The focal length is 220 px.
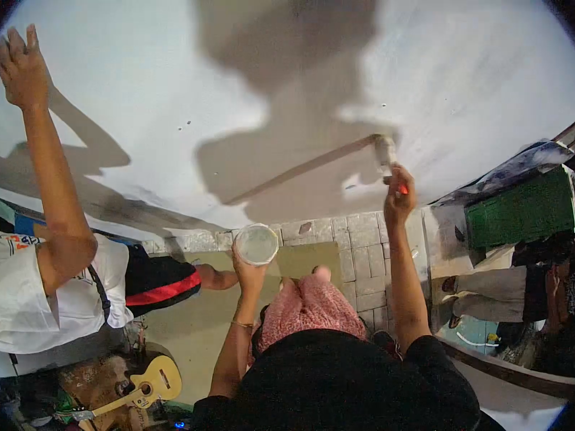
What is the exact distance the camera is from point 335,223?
140.7 centimetres

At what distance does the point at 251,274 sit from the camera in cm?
47.0

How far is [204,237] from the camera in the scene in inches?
56.32

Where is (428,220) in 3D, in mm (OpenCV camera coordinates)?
(1122, 35, 1495)

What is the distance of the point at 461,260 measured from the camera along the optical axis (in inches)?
56.26

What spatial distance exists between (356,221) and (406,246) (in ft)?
3.39

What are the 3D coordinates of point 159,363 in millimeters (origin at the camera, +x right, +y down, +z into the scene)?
(-871, 1010, 1064)

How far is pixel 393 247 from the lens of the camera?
42.5 cm

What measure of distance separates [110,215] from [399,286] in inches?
53.37

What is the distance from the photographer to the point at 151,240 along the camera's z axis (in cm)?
144.4

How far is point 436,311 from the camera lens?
1.36 metres

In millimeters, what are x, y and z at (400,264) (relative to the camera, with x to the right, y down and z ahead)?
(228, 98, 396)

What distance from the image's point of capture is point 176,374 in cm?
112.8

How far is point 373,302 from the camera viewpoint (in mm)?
1321

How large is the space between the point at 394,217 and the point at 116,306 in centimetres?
70.5

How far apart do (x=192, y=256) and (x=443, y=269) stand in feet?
6.35
